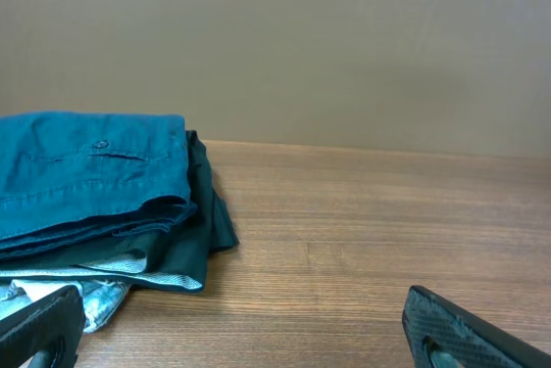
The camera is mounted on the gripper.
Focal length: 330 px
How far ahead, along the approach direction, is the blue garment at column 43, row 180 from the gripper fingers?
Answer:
19.8 cm
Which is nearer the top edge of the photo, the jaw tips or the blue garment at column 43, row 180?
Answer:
the blue garment at column 43, row 180
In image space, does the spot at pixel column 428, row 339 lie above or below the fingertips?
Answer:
below
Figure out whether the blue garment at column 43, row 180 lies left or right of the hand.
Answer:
left
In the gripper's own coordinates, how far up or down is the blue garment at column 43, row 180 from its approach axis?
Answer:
down: 5.5 cm
